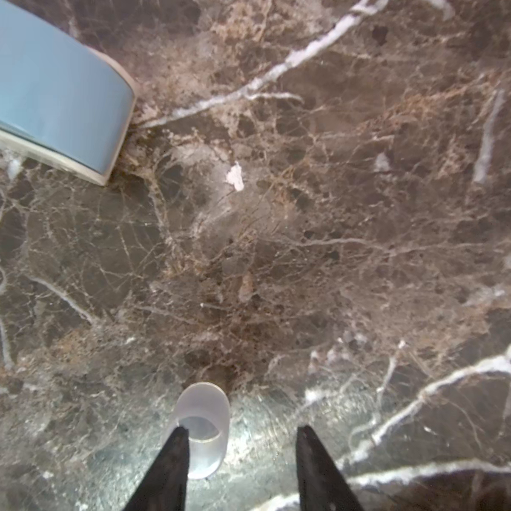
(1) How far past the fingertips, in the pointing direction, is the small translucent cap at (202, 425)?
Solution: 9 mm
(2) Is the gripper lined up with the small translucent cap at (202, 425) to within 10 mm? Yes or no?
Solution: no
